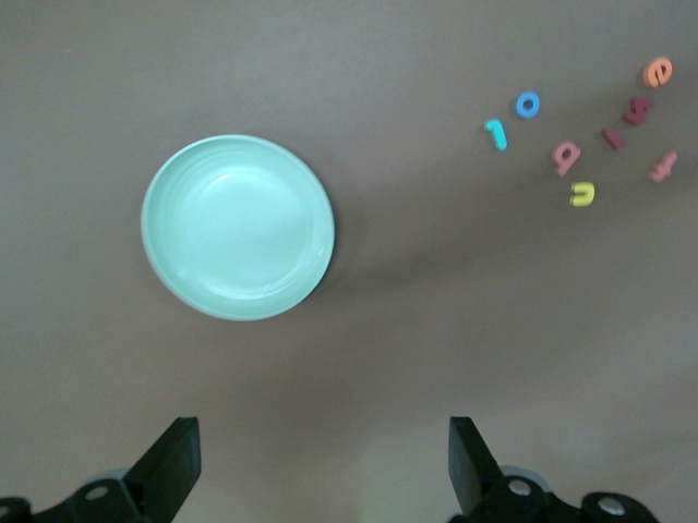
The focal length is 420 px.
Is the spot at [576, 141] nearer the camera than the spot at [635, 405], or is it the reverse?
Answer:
the spot at [576, 141]
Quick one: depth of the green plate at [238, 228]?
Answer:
approx. 18.1 in
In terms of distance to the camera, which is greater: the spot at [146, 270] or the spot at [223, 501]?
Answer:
the spot at [223, 501]
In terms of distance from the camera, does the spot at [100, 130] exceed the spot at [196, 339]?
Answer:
no
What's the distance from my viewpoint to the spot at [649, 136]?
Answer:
approx. 18.2 in
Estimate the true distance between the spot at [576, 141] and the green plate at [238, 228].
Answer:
approx. 15.0 in
